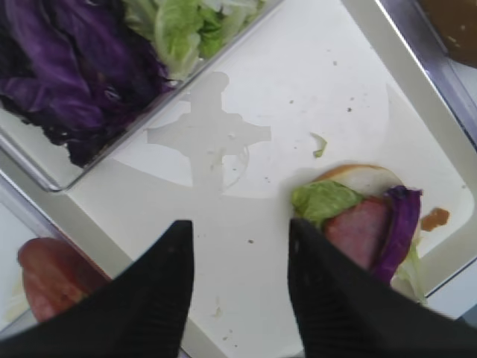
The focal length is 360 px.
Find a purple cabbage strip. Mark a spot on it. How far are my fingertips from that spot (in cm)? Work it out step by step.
Where the fingertips would meet: pixel (242, 246), depth ≈ 12.1 cm
Purple cabbage strip: pixel (50, 52), depth ≈ 20.9 cm
Ahead = object depth − fingertip depth = 20.9 − 12.1 = 8.8 cm
Right of the fingertips ≈ -10.8 cm
Down from the fingertips ≈ -9.0 cm
Distance = √(ahead² + right² + down²) = √(8.8² + (-10.8)² + (-9.0)²) = 16.6 cm
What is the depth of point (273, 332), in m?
0.30
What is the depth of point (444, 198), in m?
0.28
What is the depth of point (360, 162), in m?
0.27
